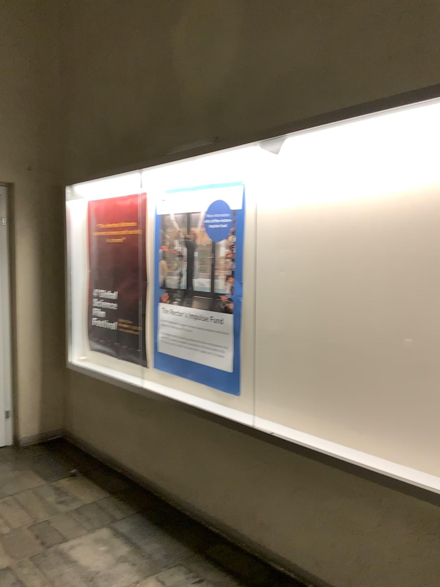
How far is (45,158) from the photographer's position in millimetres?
4129

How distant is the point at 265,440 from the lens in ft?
8.02

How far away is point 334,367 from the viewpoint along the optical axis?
2.19m

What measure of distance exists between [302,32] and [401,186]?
3.10 ft

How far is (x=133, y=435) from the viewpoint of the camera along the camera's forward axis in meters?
3.56

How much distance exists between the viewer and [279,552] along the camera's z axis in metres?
2.51

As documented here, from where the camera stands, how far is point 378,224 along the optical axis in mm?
2010

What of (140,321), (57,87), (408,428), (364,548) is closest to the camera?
(408,428)

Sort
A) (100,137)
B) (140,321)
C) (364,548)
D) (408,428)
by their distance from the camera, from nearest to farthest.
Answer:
(408,428)
(364,548)
(140,321)
(100,137)

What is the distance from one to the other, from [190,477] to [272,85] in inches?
92.2

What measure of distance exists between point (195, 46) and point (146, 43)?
0.54m

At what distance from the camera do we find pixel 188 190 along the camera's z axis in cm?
289

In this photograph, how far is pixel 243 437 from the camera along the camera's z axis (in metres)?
2.68

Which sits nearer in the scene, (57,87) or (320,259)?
(320,259)

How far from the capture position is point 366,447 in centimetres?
209

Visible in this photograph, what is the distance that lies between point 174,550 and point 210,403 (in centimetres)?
82

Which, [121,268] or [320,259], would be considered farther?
[121,268]

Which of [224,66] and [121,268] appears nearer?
[224,66]

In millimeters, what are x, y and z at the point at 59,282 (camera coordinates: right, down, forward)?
(-1383, -43, 4230)

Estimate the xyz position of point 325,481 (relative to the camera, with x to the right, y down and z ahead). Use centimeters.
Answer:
(50, 91, 228)

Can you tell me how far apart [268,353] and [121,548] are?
1.37m

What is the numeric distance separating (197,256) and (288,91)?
102 cm

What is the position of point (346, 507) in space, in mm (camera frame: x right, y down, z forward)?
(574, 993, 2205)
